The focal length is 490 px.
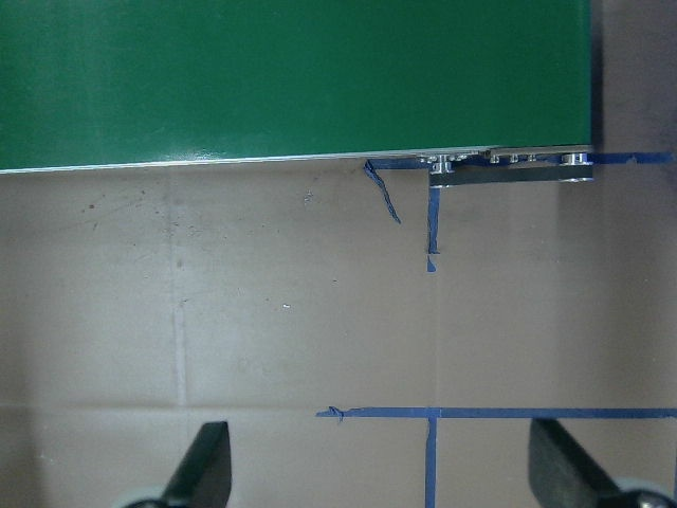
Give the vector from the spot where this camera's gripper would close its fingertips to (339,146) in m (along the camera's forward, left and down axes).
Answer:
(0.228, 0.013, -0.142)

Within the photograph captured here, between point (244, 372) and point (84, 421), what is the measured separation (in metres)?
0.175

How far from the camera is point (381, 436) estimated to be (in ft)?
1.580

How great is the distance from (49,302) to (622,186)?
56.0 cm

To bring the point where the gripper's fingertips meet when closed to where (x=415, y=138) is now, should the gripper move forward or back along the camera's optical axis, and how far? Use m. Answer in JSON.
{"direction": "forward", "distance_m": 0.225}

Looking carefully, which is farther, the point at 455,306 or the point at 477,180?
the point at 455,306

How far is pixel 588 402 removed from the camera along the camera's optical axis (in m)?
0.467

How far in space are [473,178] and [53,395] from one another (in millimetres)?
460

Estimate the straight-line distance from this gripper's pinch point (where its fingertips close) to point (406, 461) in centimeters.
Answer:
35.8

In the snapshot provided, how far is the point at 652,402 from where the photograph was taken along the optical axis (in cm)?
46.4

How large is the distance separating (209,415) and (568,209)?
1.303 ft

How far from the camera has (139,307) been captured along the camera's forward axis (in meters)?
0.484

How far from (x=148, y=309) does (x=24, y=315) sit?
12.8 centimetres

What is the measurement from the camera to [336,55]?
38.4 cm

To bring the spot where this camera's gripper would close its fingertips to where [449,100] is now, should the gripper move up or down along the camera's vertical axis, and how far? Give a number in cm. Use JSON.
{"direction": "up", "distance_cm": 17.7}

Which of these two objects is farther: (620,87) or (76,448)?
(76,448)

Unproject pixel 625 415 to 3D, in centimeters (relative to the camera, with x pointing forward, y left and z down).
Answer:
(46.6, -27.1, 15.3)

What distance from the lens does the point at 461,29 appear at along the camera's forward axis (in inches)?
14.86

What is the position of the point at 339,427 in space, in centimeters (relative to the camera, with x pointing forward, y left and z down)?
(48.3, 0.2, 17.0)

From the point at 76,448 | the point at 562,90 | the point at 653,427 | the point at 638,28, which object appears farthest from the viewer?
the point at 76,448

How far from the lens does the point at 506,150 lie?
0.380 metres

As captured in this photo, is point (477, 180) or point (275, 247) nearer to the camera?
point (477, 180)

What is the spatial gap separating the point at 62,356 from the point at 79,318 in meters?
0.044

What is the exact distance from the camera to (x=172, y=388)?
49.0 centimetres

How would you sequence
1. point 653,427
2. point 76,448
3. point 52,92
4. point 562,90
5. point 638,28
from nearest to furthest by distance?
point 562,90 → point 52,92 → point 638,28 → point 653,427 → point 76,448

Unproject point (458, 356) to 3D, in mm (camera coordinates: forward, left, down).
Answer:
(470, -113, 98)

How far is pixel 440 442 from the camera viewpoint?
479 millimetres
